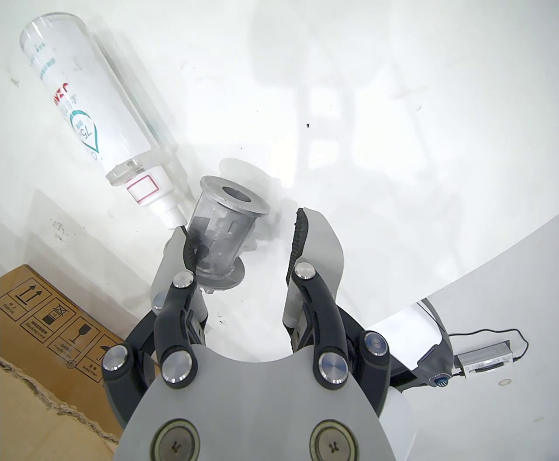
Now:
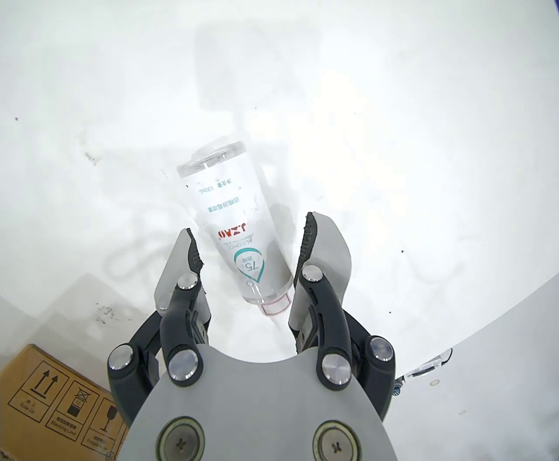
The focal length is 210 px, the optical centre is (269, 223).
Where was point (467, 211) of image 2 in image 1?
[388, 49]
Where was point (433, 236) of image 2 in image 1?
[344, 98]
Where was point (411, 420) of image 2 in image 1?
[474, 423]
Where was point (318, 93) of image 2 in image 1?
out of view
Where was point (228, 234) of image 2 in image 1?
[57, 98]
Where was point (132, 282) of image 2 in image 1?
[65, 194]
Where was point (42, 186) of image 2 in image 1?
out of view
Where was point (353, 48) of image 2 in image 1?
out of view
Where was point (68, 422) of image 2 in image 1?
[40, 327]
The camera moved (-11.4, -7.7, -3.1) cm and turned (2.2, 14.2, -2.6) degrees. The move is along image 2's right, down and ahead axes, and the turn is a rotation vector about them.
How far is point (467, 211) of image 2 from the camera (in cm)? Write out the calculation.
In image 1: (388, 49)
Lens distortion: too large to triangulate
Depth: about 15.1 cm
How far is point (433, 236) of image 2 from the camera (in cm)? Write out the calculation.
In image 1: (344, 98)
Lens distortion: too large to triangulate
Depth: about 15.8 cm
